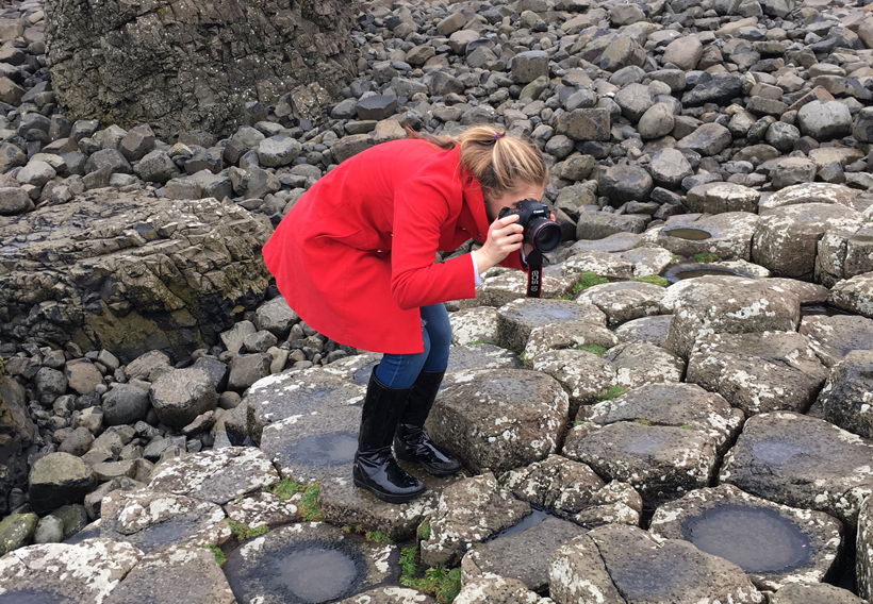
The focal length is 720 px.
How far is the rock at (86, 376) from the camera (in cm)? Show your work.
Endpoints: (66, 376), (102, 376)
Physical size ≈ 29.2 cm
Apparent size = 102 - 66 = 36 px
Distance = focal length * physical size / apparent size = 720 * 29.2 / 36 = 584.0 cm
